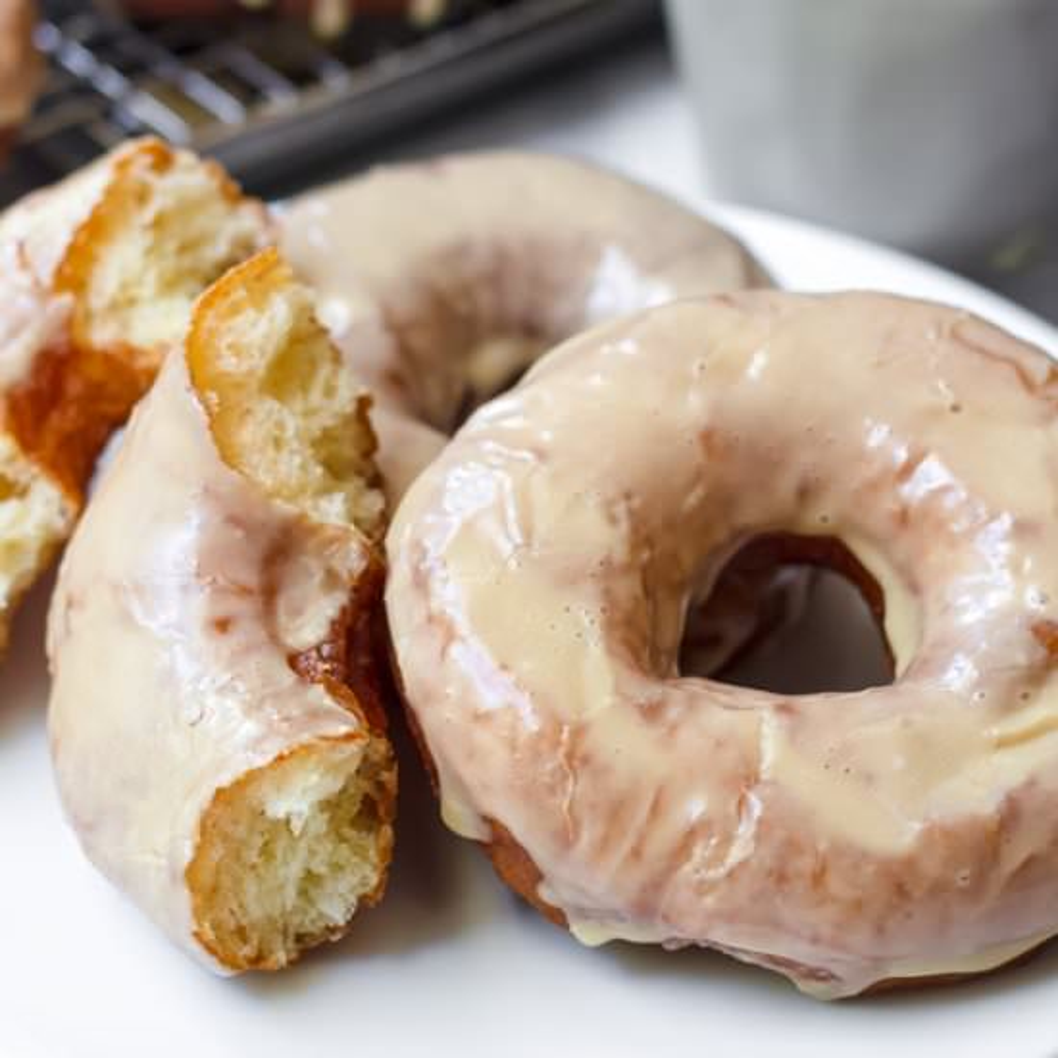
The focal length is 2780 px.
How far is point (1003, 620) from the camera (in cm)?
32.6
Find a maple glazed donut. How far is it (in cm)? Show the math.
Pixel: (487, 276)
Opposite edges: (322, 314), (726, 233)
Span in the image = sqrt((726 - 322)**2 + (314 - 233)**2) = 412 px
Real span ~ 6.0 cm
Distance = focal length * real span / span in the image = 2780 * 6.0 / 412 = 40.5 cm
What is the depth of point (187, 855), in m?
0.33
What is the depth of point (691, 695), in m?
0.33
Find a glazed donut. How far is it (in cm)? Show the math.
Pixel: (233, 643)
Opposite edges: (222, 966), (251, 262)
Span in the image = sqrt((251 - 222)**2 + (966 - 262)**2) = 705 px
Real span ~ 8.6 cm
Distance = focal length * real span / span in the image = 2780 * 8.6 / 705 = 33.9 cm
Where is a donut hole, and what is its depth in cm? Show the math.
Pixel: (791, 620)
Opposite edges: (685, 624), (881, 618)
Span in the image = sqrt((881 - 685)**2 + (624 - 618)**2) = 196 px
Real span ~ 2.6 cm
Distance = focal length * real span / span in the image = 2780 * 2.6 / 196 = 36.9 cm
